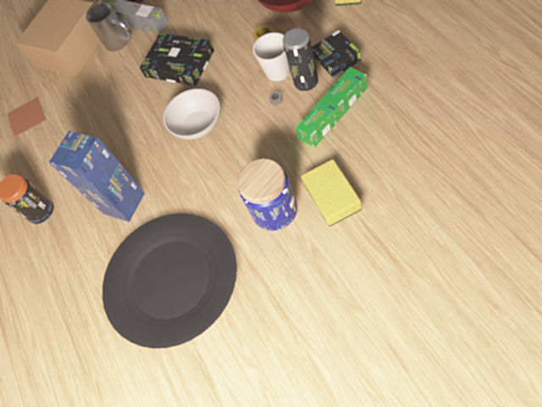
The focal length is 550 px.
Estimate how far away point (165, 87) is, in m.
1.26
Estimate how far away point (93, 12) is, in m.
1.31
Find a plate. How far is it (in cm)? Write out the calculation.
Pixel: (169, 281)
Edge pixels: (117, 332), (220, 229)
Apparent size = √((220 − 117)² + (332 − 229)²) = 146 px
True size ≈ 26.0 cm
Depth = focal length × true size ÷ apparent size = 550 × 26.0 ÷ 146 = 97.9 cm
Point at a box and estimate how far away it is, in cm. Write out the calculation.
Pixel: (332, 107)
Edge pixels: (302, 140), (362, 73)
Apparent size = √((362 − 302)² + (140 − 73)²) = 90 px
True size ≈ 18.2 cm
Depth = focal length × true size ÷ apparent size = 550 × 18.2 ÷ 90 = 111.2 cm
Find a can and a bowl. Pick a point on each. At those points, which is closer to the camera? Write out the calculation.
Can: pixel (301, 59), depth ≈ 107.9 cm
Bowl: pixel (192, 114), depth ≈ 120.0 cm
Depths: 107.9 < 120.0
Closer to the camera: can
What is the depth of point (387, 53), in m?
1.17
